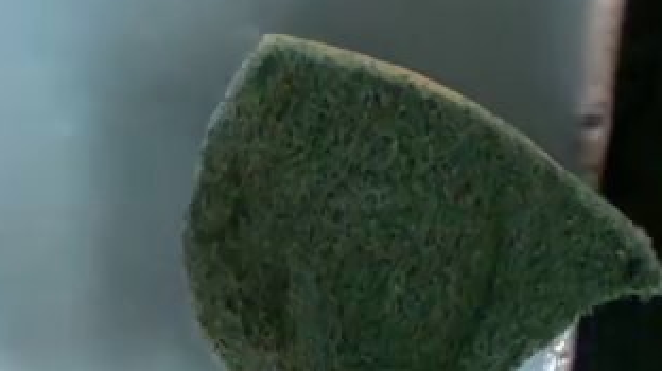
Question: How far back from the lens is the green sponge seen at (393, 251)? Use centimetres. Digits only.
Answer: 8

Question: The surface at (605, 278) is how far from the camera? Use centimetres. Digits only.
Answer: 9

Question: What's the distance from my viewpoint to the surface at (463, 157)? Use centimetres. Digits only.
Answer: 8

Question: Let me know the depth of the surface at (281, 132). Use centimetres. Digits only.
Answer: 9

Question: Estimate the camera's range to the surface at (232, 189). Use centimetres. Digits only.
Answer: 9

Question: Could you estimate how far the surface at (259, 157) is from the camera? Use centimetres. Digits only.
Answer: 9

